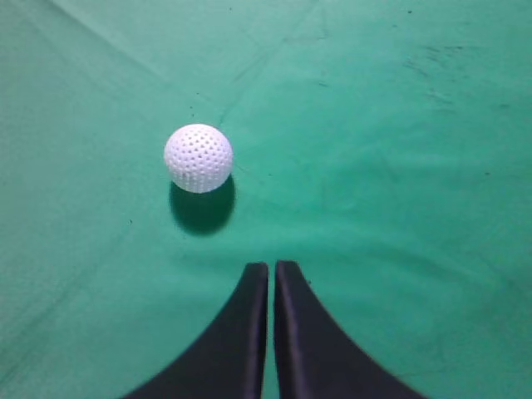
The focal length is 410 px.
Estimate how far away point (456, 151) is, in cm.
27.1
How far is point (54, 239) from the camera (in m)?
0.246
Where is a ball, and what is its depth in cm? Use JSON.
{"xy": [198, 151], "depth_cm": 22.2}
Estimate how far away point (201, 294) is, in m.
0.241
